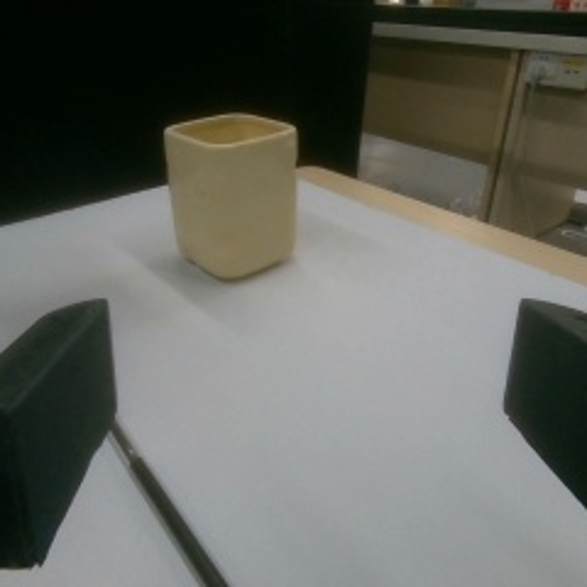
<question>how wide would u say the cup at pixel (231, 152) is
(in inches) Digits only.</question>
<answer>3.8</answer>
